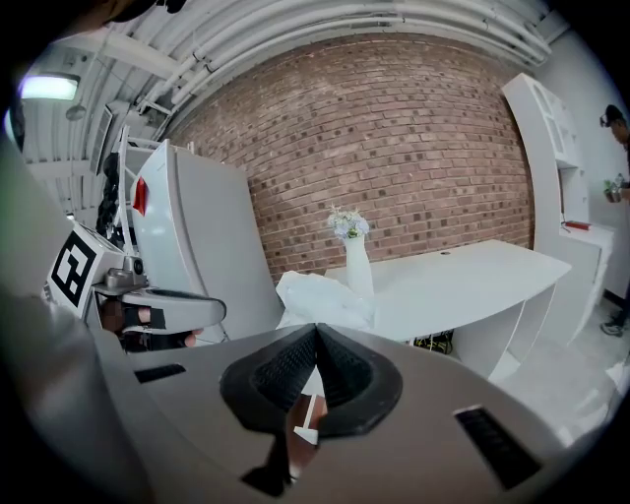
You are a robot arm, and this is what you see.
Along the optical axis, pixel <212, 289> is offset behind pixel <434, 300> by 14.4 cm.
The range from the camera to pixel <416, 239> is 81.8 cm.
From the lens, pixel <269, 167> is about 91.1 cm away.
When pixel <202, 323> and pixel <263, 152> are compared by distance to the camera, the closer is pixel <202, 323>.
The distance from pixel <263, 152> to pixel <416, 239> is 117.1 cm.
